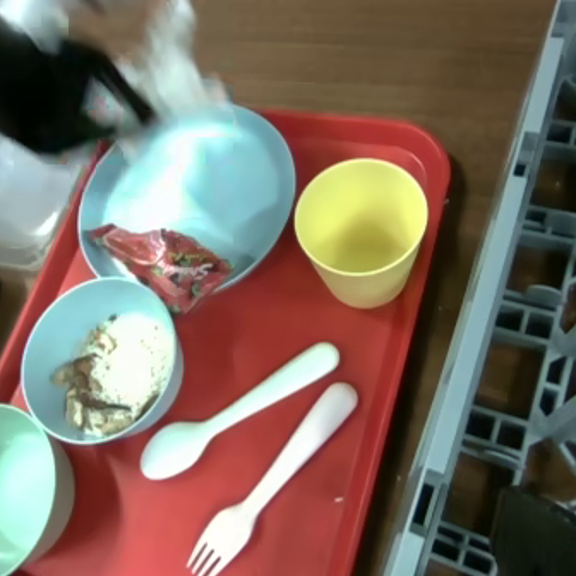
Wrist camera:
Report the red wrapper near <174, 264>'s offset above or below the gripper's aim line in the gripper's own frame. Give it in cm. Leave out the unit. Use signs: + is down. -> 6.9
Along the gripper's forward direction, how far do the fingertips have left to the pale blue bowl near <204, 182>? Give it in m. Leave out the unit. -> 0.396
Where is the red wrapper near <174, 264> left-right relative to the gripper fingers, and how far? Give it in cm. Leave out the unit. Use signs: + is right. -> -4.1
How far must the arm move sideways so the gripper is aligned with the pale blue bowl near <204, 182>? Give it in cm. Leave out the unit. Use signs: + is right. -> -2.2
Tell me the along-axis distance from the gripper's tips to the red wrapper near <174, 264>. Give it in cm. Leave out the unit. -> 31.0
